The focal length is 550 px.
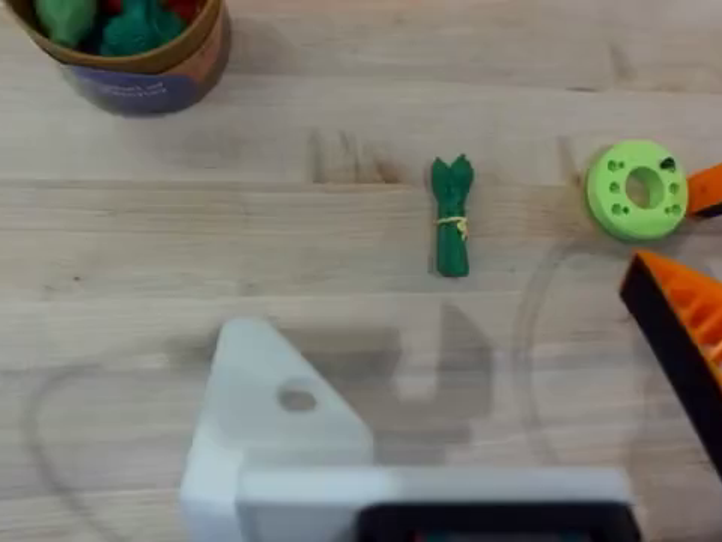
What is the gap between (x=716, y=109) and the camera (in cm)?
55.9

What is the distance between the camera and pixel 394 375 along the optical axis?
0.442 metres

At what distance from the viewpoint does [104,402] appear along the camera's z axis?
1.319 feet

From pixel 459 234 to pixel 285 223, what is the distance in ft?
0.481

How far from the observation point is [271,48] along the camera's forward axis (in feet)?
1.641

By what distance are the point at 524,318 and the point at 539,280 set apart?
0.038 metres

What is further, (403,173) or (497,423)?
(403,173)

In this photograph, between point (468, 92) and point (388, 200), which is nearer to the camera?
point (388, 200)

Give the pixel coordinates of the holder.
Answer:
(286, 422)

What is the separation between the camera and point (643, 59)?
56.1 centimetres

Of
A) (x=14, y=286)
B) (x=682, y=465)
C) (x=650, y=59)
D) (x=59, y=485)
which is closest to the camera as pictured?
(x=59, y=485)

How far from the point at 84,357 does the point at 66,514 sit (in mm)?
108

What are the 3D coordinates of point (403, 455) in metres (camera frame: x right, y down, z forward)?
(0.034, 0.144, 0.427)

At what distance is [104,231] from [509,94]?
1.253 ft

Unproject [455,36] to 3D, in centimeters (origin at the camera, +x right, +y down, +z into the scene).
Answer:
(9.1, -22.7, 53.2)

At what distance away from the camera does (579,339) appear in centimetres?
47.3

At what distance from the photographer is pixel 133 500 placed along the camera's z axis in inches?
15.30

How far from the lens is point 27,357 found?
1.319ft
